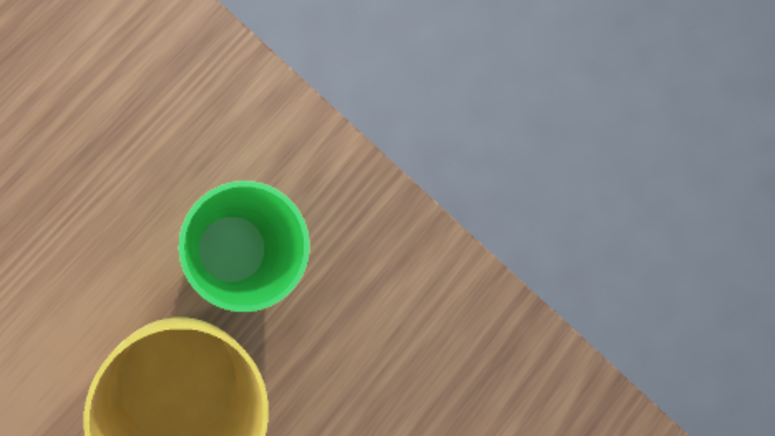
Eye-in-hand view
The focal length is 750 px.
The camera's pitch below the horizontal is 74 deg.
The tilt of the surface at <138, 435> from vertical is 6 deg.
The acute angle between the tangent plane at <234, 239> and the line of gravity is 90 deg.
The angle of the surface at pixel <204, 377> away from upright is 90 deg.
